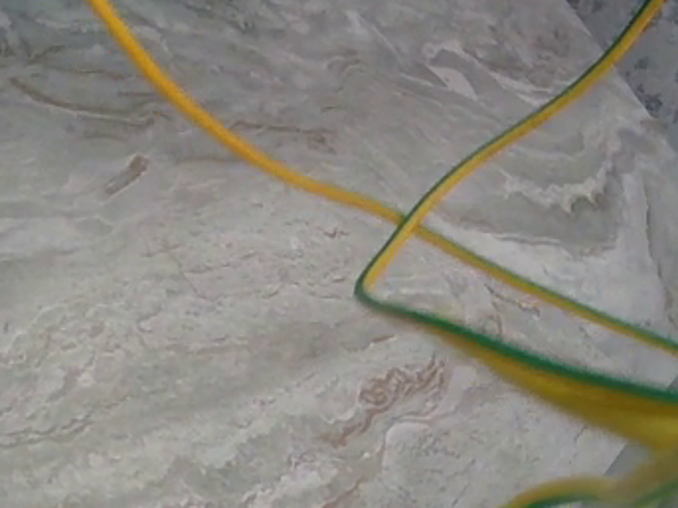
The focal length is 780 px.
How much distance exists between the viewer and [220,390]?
9.65 inches

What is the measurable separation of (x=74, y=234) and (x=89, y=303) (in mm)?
24

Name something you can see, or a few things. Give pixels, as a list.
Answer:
- green-yellow wire [552, 115]
- plain yellow wire [131, 44]

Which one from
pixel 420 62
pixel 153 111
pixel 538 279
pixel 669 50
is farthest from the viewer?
pixel 669 50

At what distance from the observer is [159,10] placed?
12.49 inches

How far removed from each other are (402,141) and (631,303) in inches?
6.59

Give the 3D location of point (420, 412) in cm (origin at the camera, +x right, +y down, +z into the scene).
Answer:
(3.0, 6.0, 29.8)

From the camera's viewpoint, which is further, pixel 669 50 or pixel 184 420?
pixel 669 50

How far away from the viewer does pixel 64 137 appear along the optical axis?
255mm

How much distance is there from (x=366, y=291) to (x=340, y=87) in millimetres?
112

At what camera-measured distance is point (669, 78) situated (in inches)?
26.36

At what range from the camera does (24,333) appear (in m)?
0.21

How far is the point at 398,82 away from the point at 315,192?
0.374 ft

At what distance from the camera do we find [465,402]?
1.038ft

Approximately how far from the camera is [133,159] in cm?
27.0

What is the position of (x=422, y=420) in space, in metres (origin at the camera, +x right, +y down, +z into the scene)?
(0.031, 0.063, 0.296)

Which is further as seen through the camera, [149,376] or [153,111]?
[153,111]

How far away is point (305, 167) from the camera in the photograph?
12.86 inches
